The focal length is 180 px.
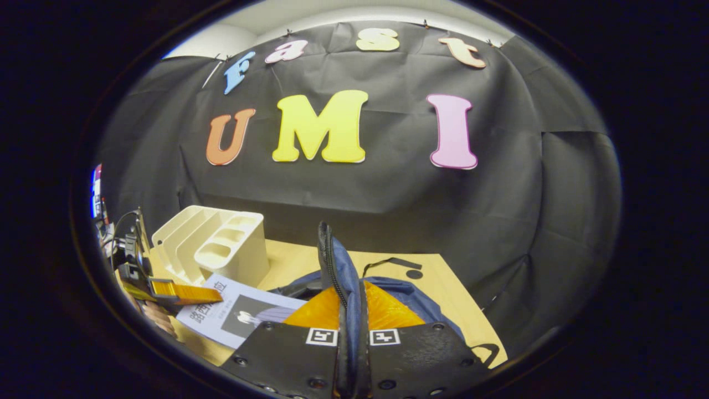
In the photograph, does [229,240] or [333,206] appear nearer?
[229,240]

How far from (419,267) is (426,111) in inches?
23.43

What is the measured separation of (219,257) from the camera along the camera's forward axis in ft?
1.066

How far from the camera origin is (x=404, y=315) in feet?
0.283

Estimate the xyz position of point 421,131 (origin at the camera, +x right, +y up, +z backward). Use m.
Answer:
(0.222, 0.300, -0.486)

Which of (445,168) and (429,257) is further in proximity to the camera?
(429,257)

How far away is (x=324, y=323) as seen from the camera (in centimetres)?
8.0

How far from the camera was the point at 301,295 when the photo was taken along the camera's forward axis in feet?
1.089

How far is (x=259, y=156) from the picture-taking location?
626mm

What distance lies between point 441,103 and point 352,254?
26.74 inches

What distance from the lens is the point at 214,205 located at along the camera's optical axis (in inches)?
27.31

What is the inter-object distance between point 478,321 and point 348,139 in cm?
71.9

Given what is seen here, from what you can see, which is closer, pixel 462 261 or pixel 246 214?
pixel 246 214

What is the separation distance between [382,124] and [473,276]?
2.434 ft

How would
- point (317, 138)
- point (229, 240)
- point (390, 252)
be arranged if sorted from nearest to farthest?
1. point (229, 240)
2. point (317, 138)
3. point (390, 252)

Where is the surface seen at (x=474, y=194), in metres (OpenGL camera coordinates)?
(0.417, 0.083, -0.511)

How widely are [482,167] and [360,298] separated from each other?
61.3 cm

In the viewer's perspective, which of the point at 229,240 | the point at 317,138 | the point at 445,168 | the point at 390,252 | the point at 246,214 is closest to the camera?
the point at 229,240

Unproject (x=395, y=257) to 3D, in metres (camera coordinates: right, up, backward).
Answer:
(0.155, -0.167, -0.612)

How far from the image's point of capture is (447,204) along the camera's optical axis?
54.5 cm

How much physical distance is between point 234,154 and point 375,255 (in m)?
0.759

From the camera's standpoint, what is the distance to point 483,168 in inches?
18.56

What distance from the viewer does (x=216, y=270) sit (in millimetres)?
251
